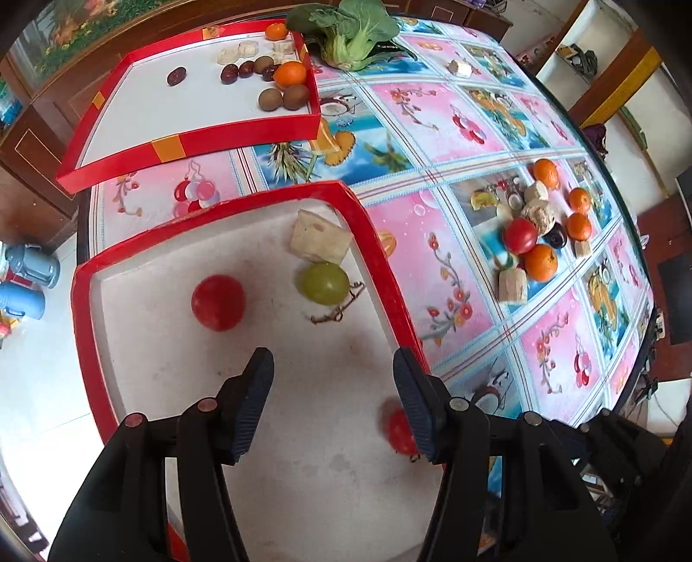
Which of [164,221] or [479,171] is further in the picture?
[479,171]

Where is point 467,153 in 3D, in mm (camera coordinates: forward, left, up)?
(226, -139, 135)

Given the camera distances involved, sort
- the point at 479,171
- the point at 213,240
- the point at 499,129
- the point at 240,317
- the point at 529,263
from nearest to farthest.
the point at 240,317, the point at 213,240, the point at 529,263, the point at 479,171, the point at 499,129

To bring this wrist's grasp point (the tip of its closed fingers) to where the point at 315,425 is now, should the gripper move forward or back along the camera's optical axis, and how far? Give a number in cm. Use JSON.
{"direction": "forward", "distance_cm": 1.9}

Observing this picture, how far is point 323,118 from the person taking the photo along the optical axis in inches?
8.54

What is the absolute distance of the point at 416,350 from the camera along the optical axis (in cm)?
14.8

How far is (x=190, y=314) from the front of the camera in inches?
6.08

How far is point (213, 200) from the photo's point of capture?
0.607ft

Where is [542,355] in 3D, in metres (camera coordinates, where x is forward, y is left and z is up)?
(0.184, -0.194, -0.066)

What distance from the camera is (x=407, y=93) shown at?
242mm

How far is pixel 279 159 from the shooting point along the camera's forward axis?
199 mm

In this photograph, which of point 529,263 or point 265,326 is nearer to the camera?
point 265,326

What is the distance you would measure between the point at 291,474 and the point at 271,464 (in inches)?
0.57

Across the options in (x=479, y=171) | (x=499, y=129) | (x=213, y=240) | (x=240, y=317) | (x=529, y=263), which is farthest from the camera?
(x=499, y=129)

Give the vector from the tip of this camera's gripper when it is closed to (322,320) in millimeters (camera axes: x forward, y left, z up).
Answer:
(36, 6, 12)

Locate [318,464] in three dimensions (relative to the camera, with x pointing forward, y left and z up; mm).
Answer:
(143, 9, -116)

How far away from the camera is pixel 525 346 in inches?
7.24

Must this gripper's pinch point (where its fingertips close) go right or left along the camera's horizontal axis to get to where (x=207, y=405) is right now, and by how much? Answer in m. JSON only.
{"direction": "left", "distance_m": 0.040}

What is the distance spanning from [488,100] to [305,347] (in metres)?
0.400

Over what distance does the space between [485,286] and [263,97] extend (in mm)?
252

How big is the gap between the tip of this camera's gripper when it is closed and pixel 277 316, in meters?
0.049

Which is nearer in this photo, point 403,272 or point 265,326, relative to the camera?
point 265,326

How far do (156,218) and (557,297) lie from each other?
14.77 inches

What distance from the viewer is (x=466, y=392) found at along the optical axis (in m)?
0.170

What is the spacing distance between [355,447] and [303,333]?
0.083 meters

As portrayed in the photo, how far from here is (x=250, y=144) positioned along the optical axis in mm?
196

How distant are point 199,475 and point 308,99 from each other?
0.266 m
